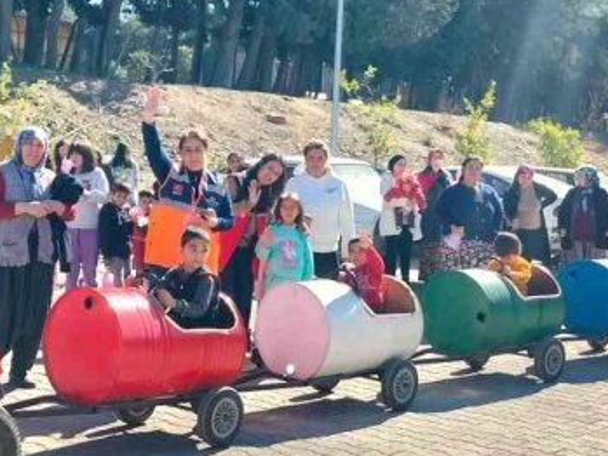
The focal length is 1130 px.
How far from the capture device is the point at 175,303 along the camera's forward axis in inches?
276

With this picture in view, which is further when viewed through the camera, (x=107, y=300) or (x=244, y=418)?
(x=244, y=418)

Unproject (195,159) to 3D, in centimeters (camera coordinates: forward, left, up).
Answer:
(848, 82, 52)

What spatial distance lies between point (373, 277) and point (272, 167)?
4.23 feet

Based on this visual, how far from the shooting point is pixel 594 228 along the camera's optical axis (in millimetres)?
13967

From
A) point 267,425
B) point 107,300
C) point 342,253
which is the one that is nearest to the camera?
point 107,300

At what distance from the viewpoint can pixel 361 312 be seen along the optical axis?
819cm

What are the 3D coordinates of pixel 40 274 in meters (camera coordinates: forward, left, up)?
(8.13, 1.92, -0.34)

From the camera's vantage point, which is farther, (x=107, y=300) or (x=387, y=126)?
(x=387, y=126)

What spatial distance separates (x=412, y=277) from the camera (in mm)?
17359

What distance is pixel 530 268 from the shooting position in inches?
404

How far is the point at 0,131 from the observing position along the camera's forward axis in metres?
18.9

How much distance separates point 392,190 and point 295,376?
5.99m

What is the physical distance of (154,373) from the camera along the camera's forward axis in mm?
6737

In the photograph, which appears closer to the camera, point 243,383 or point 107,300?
point 107,300

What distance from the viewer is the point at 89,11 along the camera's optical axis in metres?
40.0

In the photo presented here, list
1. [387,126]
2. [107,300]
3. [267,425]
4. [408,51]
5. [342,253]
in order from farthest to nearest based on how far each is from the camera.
[408,51]
[387,126]
[342,253]
[267,425]
[107,300]

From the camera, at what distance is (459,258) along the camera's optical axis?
41.3ft

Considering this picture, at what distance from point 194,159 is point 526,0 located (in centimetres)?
4077

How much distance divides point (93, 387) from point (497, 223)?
304 inches

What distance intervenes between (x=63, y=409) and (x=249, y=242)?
306cm

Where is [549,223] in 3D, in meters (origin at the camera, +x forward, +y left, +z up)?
(18.43, -3.86, 0.07)

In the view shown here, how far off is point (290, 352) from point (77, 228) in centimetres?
393
